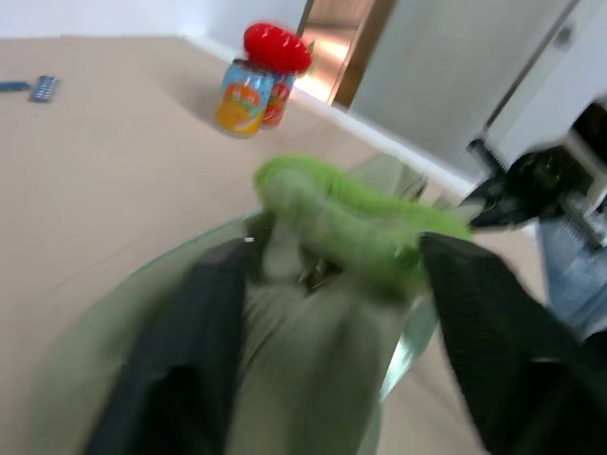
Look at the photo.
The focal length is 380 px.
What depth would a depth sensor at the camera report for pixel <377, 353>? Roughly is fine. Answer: Approximately 0.11 m.
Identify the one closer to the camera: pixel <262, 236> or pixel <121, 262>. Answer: Pixel <262, 236>.
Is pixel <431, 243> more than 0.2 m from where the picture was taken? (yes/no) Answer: No.
